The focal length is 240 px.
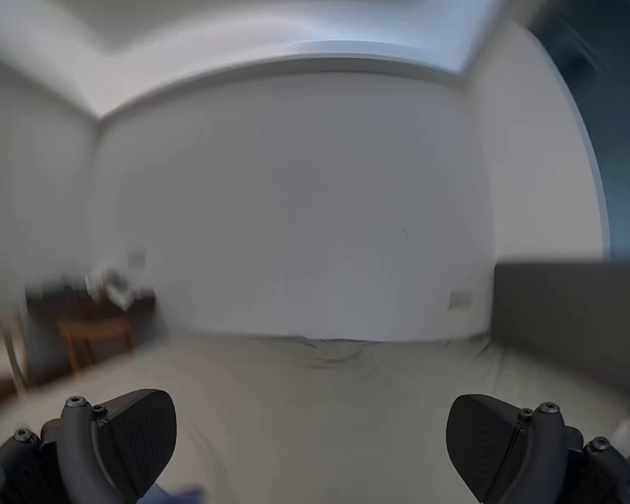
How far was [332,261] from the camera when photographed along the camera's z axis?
137.7cm

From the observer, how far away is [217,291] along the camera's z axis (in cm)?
139.0

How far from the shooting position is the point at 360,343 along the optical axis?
130.1 centimetres

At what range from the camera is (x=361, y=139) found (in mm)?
1423

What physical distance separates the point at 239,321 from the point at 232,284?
9.01 inches

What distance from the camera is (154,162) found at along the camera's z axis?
1.478m

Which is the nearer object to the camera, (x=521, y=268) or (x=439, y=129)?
(x=521, y=268)

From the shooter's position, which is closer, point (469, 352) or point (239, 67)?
point (469, 352)

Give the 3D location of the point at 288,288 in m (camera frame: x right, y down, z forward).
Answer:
(-0.156, 0.208, 1.376)

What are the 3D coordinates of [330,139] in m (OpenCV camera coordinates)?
(0.097, -0.719, 1.431)

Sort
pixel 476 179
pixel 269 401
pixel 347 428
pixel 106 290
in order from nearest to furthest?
pixel 347 428 → pixel 269 401 → pixel 106 290 → pixel 476 179

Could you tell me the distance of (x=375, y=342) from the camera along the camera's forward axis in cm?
129.8

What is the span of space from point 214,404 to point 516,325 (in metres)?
1.513

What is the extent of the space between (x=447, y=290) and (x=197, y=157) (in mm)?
1850

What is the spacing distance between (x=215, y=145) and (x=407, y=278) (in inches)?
59.55

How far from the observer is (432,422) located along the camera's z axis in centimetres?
52.1

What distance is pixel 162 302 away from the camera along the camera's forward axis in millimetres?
1400

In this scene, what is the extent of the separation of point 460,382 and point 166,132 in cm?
236.7

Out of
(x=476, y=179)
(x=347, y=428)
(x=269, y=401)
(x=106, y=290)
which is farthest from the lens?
(x=476, y=179)

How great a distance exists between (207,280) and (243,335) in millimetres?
415

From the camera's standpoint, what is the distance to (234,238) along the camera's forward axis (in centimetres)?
140.9

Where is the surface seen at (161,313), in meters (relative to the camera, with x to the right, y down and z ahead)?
(-1.056, 0.404, 1.395)

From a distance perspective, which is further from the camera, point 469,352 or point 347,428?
point 469,352
